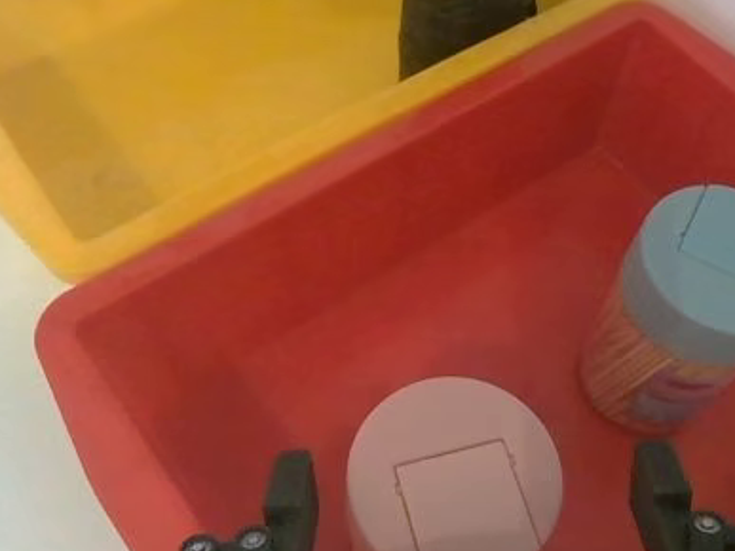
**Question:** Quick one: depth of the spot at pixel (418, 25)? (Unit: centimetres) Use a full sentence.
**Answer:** In camera coordinates, the spot at pixel (418, 25) has a depth of 28.4 centimetres.

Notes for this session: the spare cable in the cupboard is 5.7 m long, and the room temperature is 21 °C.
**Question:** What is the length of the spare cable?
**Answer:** The spare cable is 5.7 m long.

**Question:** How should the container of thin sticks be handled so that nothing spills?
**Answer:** Keep it upright and make sure the flap in its lid stays closed.

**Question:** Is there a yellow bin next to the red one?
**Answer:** Yes, a yellow bin sits right beside the red one.

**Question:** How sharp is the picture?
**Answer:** The picture is somewhat soft and blurry, with little fine detail.

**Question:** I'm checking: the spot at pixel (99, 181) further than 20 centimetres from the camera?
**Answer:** yes

